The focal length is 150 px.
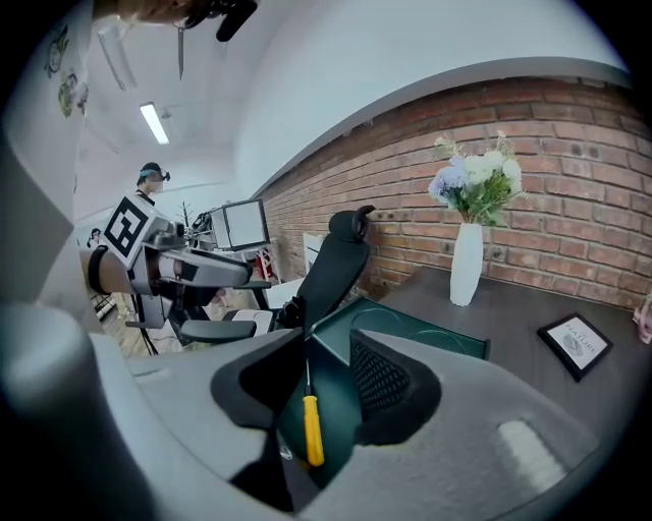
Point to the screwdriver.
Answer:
(311,427)

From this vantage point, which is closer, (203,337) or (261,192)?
(203,337)

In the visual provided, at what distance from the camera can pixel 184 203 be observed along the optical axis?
253.2cm

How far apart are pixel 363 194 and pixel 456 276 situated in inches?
22.58

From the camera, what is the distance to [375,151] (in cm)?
61.3

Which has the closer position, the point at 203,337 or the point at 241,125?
the point at 203,337

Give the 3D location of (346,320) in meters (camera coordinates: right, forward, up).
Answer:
(0.037, 0.260, -0.114)

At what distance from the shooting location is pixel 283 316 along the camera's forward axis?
72.2 centimetres

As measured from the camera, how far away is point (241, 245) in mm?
1337

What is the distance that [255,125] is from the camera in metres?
1.385

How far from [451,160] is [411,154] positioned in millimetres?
363

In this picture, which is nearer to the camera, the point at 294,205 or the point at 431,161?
the point at 431,161

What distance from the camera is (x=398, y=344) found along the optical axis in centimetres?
8.1

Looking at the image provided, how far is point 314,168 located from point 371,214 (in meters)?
0.563

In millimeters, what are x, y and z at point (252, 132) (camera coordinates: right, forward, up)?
(-905, 1503, 1506)

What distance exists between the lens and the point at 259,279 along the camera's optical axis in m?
2.490

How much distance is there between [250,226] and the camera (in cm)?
132.0

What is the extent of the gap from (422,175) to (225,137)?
3861mm
